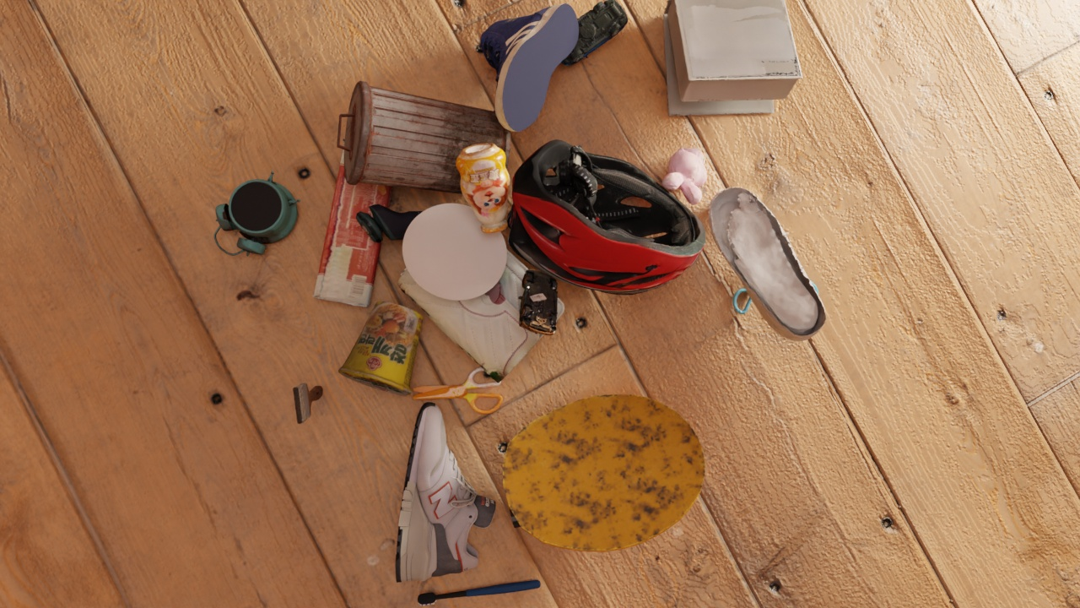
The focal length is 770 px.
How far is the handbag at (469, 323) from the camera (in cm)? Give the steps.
Opposite edges: (402, 271), (506, 375)
Actual size parallel to the image plane ≈ 20.0 cm
Size in pixels = sqrt((506 - 402)^2 + (375 - 271)^2) = 147 px
Depth = focal length * actual size / size in pixels = 770 * 20.0 / 147 = 104.8 cm
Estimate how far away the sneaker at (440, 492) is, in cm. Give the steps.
Opposite edges: (433, 402), (406, 581)
Actual size parallel to the image plane ≈ 24.2 cm
Size in pixels = sqrt((433 - 406)^2 + (581 - 402)^2) = 181 px
Depth = focal length * actual size / size in pixels = 770 * 24.2 / 181 = 103.0 cm
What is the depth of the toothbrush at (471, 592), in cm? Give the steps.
Opposite edges: (417, 600), (540, 582)
Actual size parallel to the image plane ≈ 16.9 cm
Size in pixels = sqrt((540 - 417)^2 + (600 - 582)^2) = 124 px
Depth = focal length * actual size / size in pixels = 770 * 16.9 / 124 = 104.9 cm
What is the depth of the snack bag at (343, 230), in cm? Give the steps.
Opposite edges: (344, 151), (315, 297)
Actual size parallel to the image plane ≈ 20.7 cm
Size in pixels = sqrt((344 - 315)^2 + (297 - 151)^2) = 149 px
Depth = focal length * actual size / size in pixels = 770 * 20.7 / 149 = 107.0 cm
